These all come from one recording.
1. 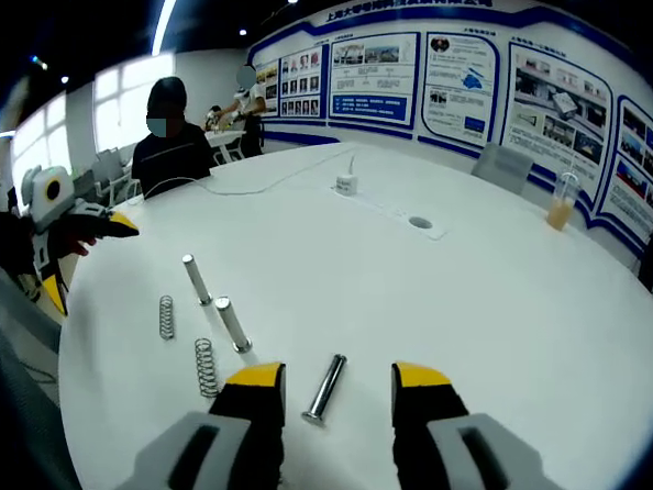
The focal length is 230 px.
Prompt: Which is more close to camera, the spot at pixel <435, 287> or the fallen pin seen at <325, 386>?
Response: the fallen pin seen at <325, 386>

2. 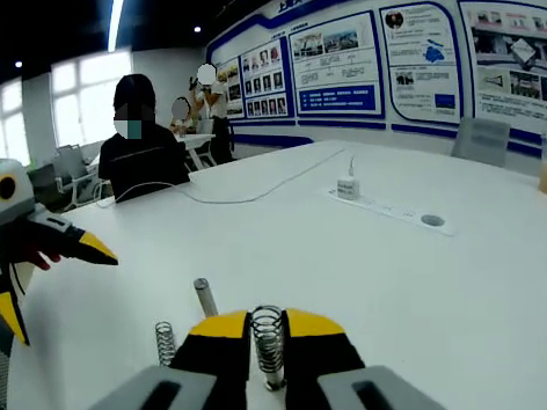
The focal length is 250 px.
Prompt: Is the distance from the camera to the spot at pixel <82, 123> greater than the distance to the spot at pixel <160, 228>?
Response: yep

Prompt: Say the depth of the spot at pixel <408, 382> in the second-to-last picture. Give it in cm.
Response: 8.0 centimetres

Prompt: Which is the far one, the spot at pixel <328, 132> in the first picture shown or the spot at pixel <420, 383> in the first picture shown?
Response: the spot at pixel <328, 132> in the first picture shown

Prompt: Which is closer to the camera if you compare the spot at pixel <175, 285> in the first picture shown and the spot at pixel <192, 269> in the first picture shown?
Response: the spot at pixel <192, 269> in the first picture shown

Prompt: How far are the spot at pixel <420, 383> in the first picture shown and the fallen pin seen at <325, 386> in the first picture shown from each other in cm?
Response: 8.8 centimetres

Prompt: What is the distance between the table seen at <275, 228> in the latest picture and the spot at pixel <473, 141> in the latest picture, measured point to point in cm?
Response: 155.3 centimetres

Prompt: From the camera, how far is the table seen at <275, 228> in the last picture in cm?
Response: 36.9 centimetres

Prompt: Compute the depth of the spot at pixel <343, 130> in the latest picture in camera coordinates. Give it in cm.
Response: 245.3 centimetres

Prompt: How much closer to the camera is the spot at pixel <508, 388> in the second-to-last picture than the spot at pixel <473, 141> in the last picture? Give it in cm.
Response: 100.6 centimetres

